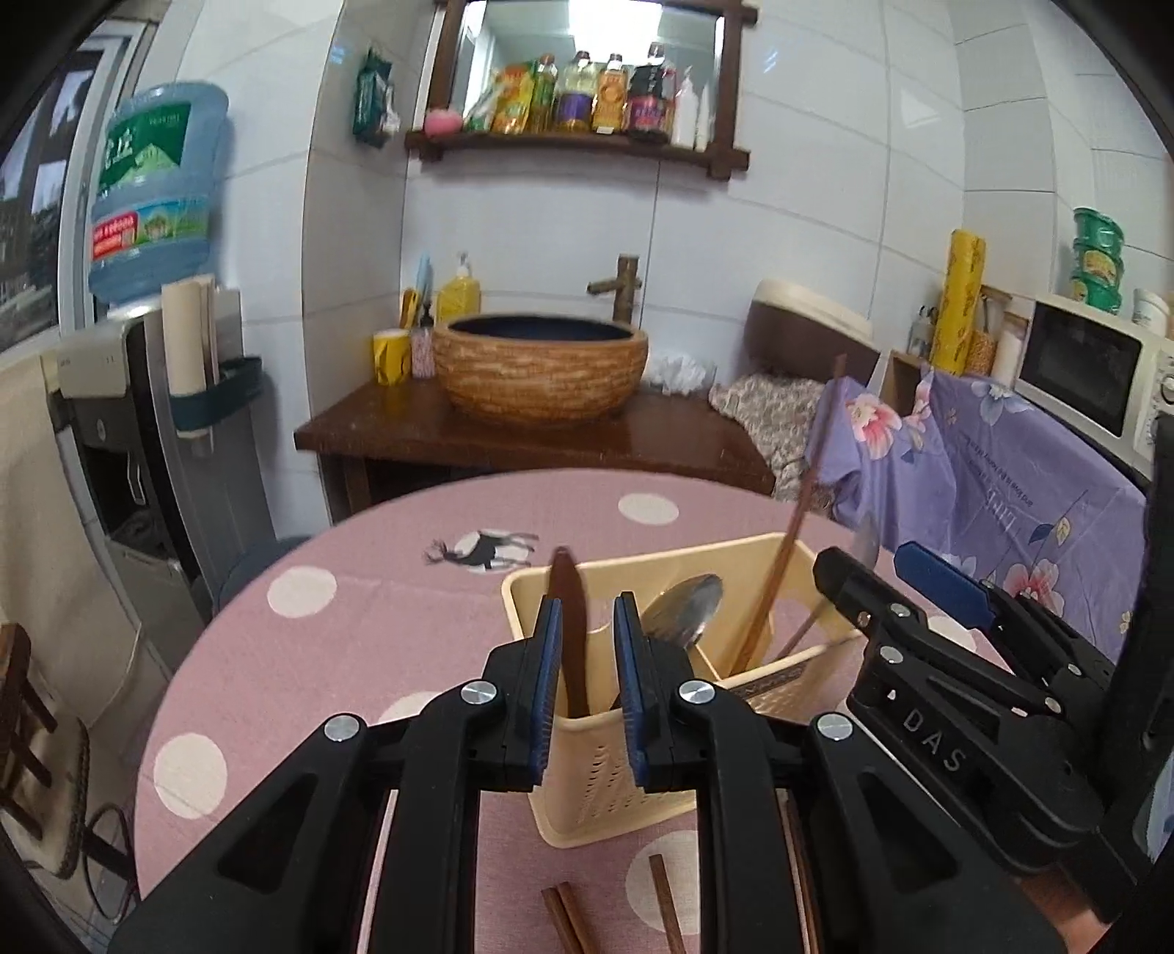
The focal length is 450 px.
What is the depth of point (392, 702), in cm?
26.2
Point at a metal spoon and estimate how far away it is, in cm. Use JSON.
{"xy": [866, 541], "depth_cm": 16.3}
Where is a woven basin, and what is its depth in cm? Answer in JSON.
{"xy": [527, 369], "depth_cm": 61.6}
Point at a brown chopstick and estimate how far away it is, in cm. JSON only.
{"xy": [654, 859], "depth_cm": 18.2}
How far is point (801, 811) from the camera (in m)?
0.054
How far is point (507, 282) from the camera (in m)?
0.946
